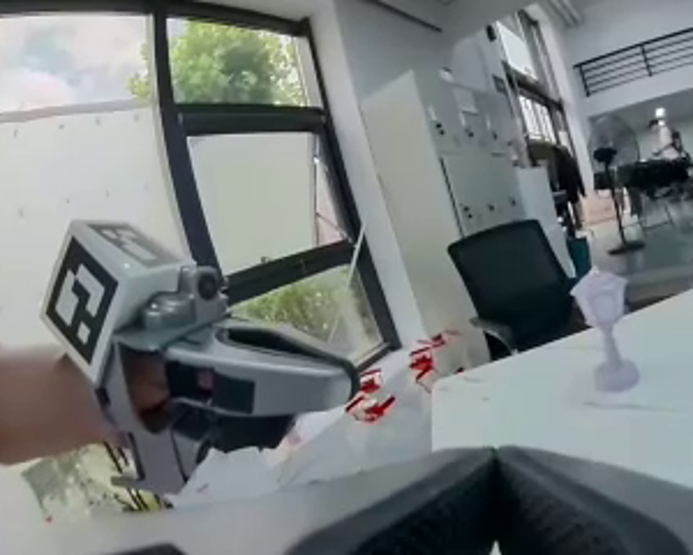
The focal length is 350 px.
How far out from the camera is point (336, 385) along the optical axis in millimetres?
190

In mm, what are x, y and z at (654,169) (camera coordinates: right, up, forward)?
(2983, 1152, 2472)

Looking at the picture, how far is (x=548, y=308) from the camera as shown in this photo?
4.292ft

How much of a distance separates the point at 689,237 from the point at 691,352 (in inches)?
132.14

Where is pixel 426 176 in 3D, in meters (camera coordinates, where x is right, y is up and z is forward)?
(0.377, 0.510, 1.705)

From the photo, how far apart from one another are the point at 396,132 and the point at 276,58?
0.957 m

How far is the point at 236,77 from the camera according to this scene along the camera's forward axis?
1.902 metres

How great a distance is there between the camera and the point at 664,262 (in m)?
2.005

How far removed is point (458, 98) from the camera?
181.5 centimetres

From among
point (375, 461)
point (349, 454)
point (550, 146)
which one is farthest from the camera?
point (550, 146)

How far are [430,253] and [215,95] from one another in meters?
1.412

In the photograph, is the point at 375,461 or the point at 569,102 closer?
the point at 375,461

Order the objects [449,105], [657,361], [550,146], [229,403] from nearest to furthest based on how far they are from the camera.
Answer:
[229,403]
[657,361]
[449,105]
[550,146]

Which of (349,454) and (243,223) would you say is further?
(243,223)

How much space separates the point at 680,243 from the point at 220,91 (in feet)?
12.353

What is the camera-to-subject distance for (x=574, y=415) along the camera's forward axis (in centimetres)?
39.4

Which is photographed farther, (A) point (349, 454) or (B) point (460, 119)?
(B) point (460, 119)

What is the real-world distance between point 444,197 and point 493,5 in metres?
1.951

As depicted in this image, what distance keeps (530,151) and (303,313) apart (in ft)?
9.704

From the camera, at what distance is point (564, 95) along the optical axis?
4590mm

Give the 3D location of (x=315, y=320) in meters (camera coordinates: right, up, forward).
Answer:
(-0.185, -0.247, 2.140)

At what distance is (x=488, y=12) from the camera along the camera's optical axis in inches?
88.88

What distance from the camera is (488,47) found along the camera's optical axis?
315.8 cm
